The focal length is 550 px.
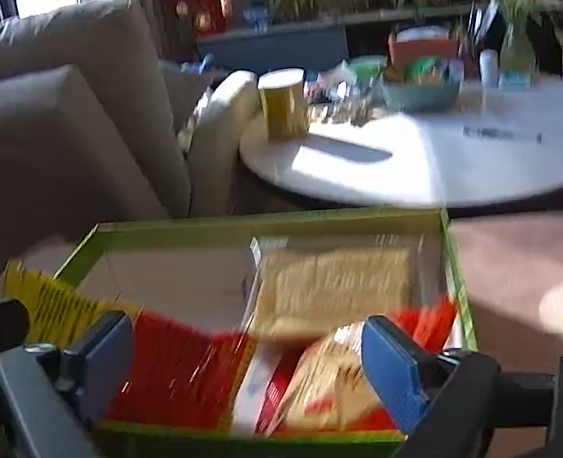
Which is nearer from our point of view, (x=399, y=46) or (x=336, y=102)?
(x=336, y=102)

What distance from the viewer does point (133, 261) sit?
440mm

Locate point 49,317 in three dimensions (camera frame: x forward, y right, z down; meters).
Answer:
(0.275, -0.123, 0.049)

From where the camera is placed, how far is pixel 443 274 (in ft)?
1.18

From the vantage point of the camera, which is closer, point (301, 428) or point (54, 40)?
point (301, 428)

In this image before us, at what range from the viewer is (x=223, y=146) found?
980 millimetres

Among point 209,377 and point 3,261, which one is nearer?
point 209,377

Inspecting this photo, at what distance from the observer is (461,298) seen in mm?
297

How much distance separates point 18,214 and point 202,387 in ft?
1.74

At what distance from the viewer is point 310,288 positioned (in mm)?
373

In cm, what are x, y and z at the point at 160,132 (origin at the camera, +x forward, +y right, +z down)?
(74.9, -16.8, -13.4)

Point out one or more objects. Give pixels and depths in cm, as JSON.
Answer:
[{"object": "green box", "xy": [277, 221], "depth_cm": 40.4}]

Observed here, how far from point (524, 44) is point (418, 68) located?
0.27m

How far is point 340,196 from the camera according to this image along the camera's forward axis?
812 millimetres

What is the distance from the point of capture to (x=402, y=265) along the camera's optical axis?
0.37 meters

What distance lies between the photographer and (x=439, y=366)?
9.3 cm

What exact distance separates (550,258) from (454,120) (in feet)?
2.12

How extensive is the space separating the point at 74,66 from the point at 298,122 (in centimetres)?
53.4
